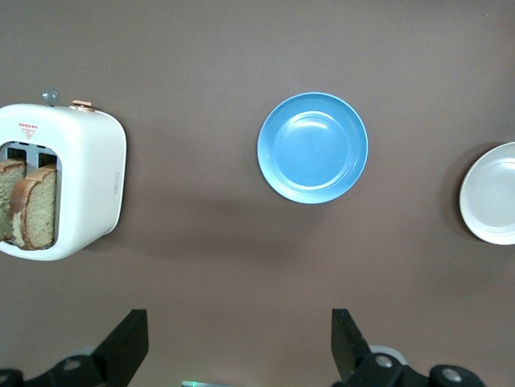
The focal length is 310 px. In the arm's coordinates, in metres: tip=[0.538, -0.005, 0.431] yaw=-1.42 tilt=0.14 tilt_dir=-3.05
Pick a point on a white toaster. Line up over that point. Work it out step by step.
White toaster: pixel (77, 137)
Spot straight below the gripper: (256, 175)
Gap right in the picture ≈ -0.245 m
Gap up in the picture ≈ 0.083 m
Picture right, in the arm's axes = (cos(yaw), sin(yaw)) = (cos(-1.42), sin(-1.42)) = (0.150, -0.989)
Picture up, in the arm's axes = (-sin(yaw), cos(yaw)) = (0.989, 0.150)
Move = gap right × picture right + gap up × picture up = -0.245 × (0.150, -0.989) + 0.083 × (0.989, 0.150) = (0.045, 0.255) m
Goal = tip + move = (0.538, -0.005) + (0.045, 0.255) = (0.583, 0.250) m
Distance to move = √(0.045² + 0.255²) = 0.259 m
Lined up before the move (within 0.02 m)? 0.259 ≥ 0.02, so no
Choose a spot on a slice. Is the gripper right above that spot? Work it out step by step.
Slice: pixel (33, 197)
Spot straight below the gripper: (256, 175)
Gap right in the picture ≈ -0.280 m
Gap up in the picture ≈ 0.011 m (measured parallel to the ground, though from here the point appears below the landing spot)
Picture right, in the arm's axes = (cos(yaw), sin(yaw)) = (cos(-1.42), sin(-1.42)) = (0.150, -0.989)
Picture up, in the arm's axes = (-sin(yaw), cos(yaw)) = (0.989, 0.150)
Move = gap right × picture right + gap up × picture up = -0.280 × (0.150, -0.989) + 0.011 × (0.989, 0.150) = (-0.031, 0.279) m
Goal = tip + move = (0.538, -0.005) + (-0.031, 0.279) = (0.507, 0.274) m
Distance to move = √((-0.031)² + 0.279²) = 0.281 m
Lined up (within 0.02 m)? 0.281 ≥ 0.02, so no
